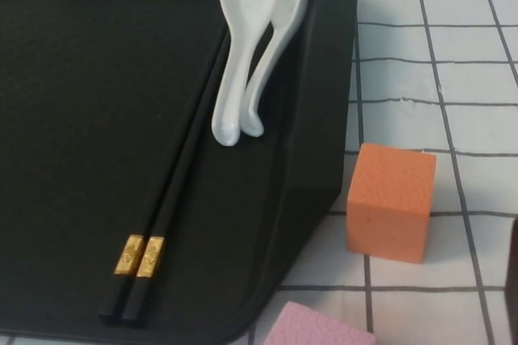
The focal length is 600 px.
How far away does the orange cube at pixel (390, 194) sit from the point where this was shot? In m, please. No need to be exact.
Approx. 0.24 m
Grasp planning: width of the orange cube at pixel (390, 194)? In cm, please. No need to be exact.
Approx. 3 cm
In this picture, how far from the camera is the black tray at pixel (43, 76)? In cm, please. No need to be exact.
Approx. 35 cm
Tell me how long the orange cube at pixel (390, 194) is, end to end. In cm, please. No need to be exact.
Approx. 5 cm
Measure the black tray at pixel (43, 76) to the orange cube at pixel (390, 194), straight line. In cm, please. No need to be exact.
Approx. 22 cm
